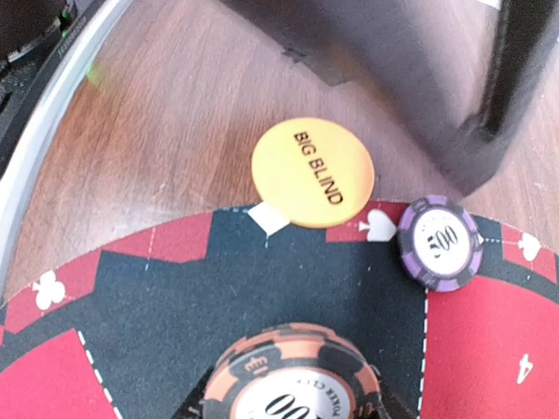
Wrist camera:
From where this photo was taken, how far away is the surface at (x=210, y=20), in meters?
0.15 m
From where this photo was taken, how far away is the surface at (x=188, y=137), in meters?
0.13 m
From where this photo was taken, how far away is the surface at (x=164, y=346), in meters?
0.10 m
